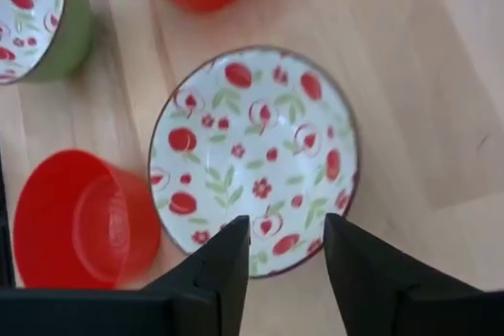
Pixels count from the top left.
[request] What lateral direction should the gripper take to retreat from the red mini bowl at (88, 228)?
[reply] right
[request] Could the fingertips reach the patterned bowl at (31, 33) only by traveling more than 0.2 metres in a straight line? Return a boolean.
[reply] true
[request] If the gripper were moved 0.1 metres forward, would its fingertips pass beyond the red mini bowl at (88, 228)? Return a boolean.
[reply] false
